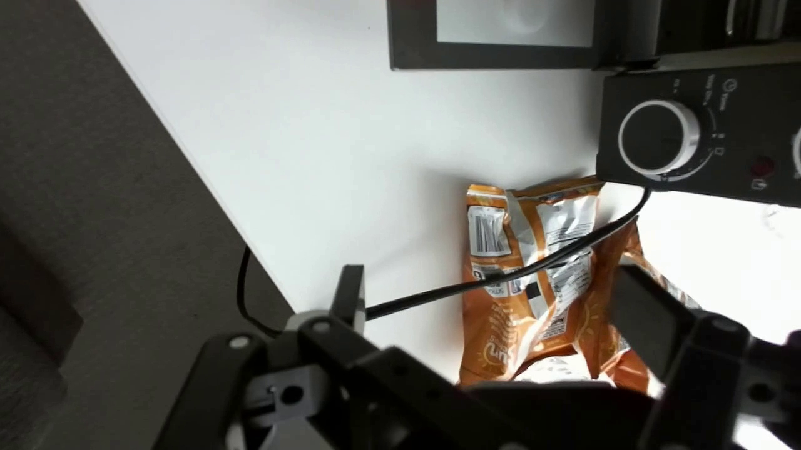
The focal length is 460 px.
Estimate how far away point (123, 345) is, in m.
0.974
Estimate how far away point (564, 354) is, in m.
0.356
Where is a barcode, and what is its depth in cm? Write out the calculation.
Position in the image: (485, 217)
Endpoints: (487, 207), (490, 255)
Span in pixels = √((490 - 487)² + (255 - 207)²) = 48 px
Real span ≈ 3.0 cm
Distance from the camera = focal length × real span / span in pixels = 460 × 3.0 / 48 = 28.8 cm
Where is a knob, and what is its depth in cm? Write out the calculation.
Position in the image: (660, 130)
Endpoints: (618, 137), (698, 137)
Span in pixels = 698 - 618 = 80 px
Real span ≈ 4.5 cm
Distance from the camera = focal length × real span / span in pixels = 460 × 4.5 / 80 = 25.9 cm
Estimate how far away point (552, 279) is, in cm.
30.8
